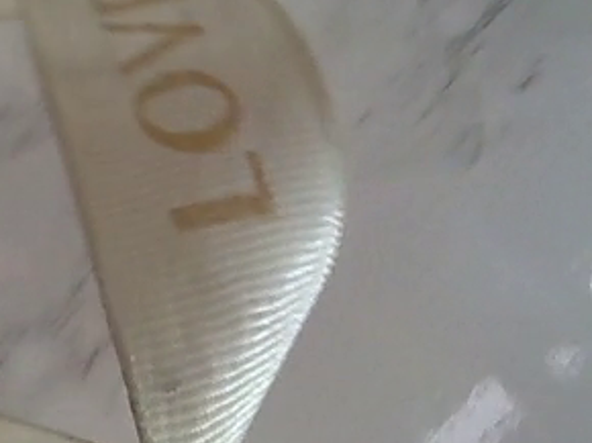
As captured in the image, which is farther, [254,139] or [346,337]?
[346,337]

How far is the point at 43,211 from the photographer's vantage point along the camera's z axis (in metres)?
0.157

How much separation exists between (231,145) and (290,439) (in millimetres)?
67

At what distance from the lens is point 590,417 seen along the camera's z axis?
0.166 metres

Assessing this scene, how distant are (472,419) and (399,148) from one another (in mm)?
57

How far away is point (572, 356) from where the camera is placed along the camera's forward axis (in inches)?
6.39

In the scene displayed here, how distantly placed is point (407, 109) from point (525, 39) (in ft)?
0.074

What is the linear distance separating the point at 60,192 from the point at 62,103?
20mm

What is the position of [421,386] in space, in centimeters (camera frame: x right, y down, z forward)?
(2.4, 3.3, 16.5)

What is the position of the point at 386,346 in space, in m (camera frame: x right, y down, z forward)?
(0.017, 0.024, 0.163)

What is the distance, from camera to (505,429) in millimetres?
167

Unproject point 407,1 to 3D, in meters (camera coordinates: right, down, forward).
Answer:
(0.019, -0.038, 0.145)

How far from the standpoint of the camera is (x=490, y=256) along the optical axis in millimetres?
157

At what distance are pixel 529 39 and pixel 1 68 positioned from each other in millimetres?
96

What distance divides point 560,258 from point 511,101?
0.031 meters

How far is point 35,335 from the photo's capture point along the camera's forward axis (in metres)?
0.164

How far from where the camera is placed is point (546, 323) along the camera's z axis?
6.32 inches

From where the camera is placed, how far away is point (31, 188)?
15.6 centimetres

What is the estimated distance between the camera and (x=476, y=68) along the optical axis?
0.486 ft
